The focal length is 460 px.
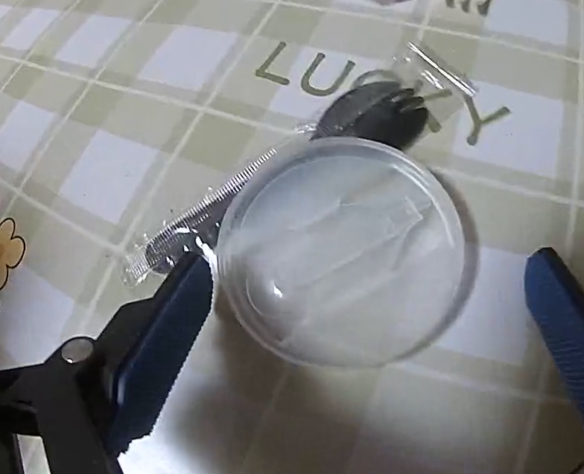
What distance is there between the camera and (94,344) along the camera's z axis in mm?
81

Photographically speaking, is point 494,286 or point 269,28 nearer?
point 494,286

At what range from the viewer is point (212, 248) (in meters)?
0.139

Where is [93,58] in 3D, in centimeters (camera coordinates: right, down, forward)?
(-9.8, -7.9, 19.3)

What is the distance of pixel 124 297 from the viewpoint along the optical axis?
139 mm

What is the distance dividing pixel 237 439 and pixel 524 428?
0.073 metres

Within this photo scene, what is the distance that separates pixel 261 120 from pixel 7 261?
114mm

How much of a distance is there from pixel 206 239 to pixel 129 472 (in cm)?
7.7

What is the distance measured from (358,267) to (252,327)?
0.034m

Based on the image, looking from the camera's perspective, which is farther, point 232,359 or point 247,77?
point 247,77

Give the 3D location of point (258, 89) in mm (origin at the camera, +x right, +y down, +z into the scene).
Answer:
(-13, -53, 163)

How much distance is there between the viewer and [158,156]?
0.521ft

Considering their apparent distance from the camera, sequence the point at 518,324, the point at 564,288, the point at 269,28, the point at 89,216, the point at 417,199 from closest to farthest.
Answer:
the point at 564,288
the point at 518,324
the point at 417,199
the point at 89,216
the point at 269,28

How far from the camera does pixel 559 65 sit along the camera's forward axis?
14.0 cm

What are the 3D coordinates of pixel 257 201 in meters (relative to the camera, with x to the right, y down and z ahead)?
(-0.011, -0.011, 0.142)

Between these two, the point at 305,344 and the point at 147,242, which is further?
the point at 147,242

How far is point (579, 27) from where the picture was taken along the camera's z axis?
14.6 cm

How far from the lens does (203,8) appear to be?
0.191 m

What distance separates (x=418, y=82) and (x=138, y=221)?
10.8 cm

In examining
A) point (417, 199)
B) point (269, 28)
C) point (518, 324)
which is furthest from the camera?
point (269, 28)

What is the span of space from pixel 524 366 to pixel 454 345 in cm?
2.0

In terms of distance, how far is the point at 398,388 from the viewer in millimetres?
112

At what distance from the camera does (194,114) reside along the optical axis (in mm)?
163
